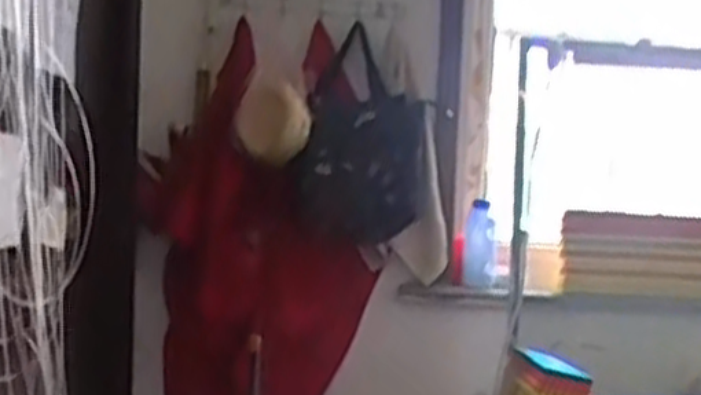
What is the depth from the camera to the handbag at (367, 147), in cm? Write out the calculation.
Edges: (362, 24), (312, 226)
Physical span across the view ≈ 35.7 cm
Apparent span = √((362 - 312)² + (226 - 24)²) = 208 px
Focal length ≈ 1030 px
Depth = focal length × physical span / apparent span = 1030 × 35.7 / 208 = 176.8 cm
